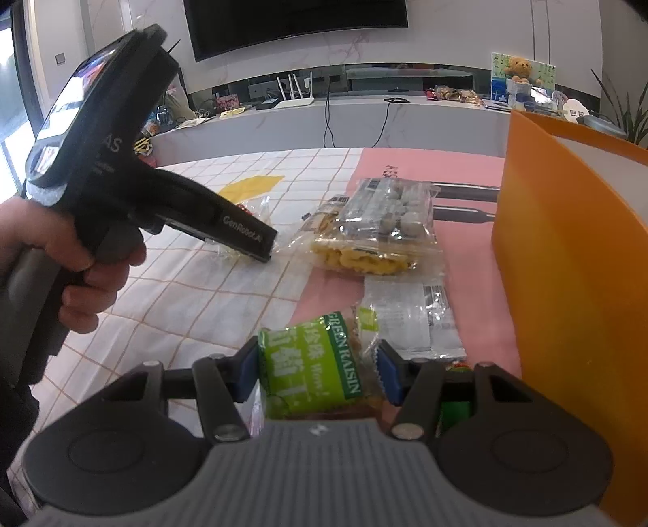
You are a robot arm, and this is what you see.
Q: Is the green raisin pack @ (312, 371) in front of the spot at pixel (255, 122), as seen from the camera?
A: yes
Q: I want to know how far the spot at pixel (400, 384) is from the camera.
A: Roughly 0.090 m.
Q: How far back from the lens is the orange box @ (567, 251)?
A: Approximately 0.097 m.
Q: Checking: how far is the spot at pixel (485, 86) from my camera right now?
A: The camera is 1.174 m from the spot at pixel (485, 86).
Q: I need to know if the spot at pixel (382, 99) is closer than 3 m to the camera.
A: yes
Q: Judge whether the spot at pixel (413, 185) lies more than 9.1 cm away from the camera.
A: yes
